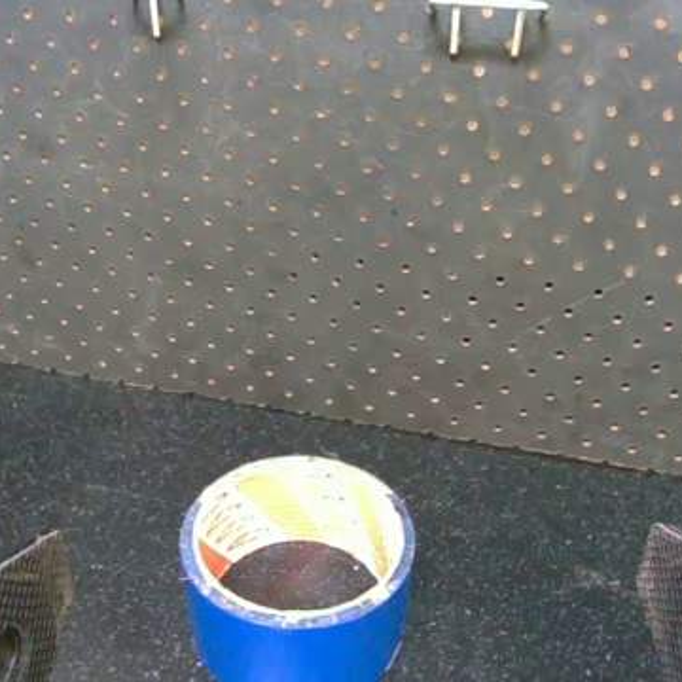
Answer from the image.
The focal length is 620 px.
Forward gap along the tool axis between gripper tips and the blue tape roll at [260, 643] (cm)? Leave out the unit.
6.6
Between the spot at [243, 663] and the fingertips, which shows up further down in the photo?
the spot at [243, 663]
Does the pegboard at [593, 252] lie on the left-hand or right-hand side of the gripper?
right
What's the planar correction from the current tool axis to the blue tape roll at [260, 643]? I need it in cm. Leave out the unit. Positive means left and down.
[3.5, 11.8]
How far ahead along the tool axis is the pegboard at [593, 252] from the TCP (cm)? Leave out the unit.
23.1
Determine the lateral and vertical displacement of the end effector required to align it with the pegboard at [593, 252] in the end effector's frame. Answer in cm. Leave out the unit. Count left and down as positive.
[-11.7, 3.4]
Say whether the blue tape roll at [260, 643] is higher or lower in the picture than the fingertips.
lower
